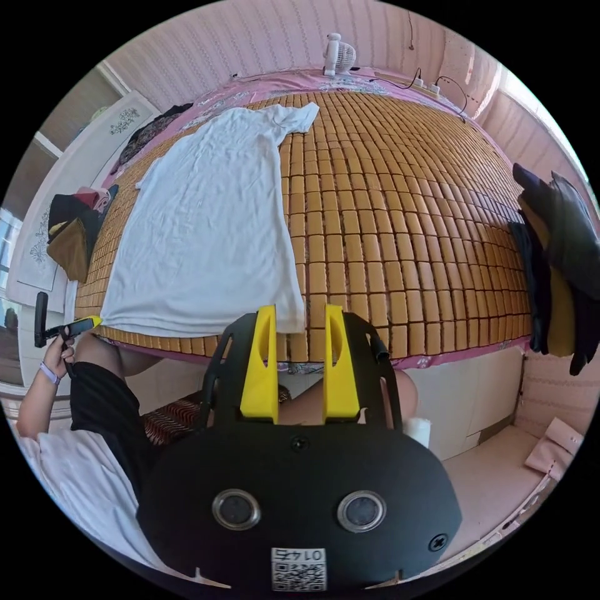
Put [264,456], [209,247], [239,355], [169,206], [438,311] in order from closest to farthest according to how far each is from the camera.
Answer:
1. [264,456]
2. [239,355]
3. [438,311]
4. [209,247]
5. [169,206]

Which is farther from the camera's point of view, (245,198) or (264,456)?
(245,198)

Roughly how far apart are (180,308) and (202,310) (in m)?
0.042

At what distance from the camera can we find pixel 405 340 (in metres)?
0.173

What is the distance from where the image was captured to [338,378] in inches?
2.71

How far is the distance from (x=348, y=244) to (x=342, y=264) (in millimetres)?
28

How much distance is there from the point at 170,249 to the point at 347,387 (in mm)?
323

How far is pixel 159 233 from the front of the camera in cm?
25.7

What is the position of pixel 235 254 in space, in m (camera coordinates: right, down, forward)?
(-0.084, -0.067, 0.214)

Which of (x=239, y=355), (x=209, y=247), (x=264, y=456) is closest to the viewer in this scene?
(x=264, y=456)

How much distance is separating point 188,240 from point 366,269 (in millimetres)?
265

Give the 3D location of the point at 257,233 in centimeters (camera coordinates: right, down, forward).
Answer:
(-5.6, -9.5, 21.5)

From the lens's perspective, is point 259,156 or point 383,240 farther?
point 259,156

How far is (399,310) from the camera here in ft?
0.584

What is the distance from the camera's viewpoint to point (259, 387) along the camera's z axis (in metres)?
0.066

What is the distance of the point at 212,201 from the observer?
245 millimetres

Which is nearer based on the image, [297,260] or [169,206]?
[297,260]

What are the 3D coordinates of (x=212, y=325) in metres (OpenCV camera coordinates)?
(-0.110, 0.024, 0.203)

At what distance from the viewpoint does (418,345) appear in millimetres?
170

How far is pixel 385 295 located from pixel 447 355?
118 millimetres

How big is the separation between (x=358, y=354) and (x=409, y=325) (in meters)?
0.135

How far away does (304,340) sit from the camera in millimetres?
189

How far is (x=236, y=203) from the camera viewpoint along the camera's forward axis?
232 mm
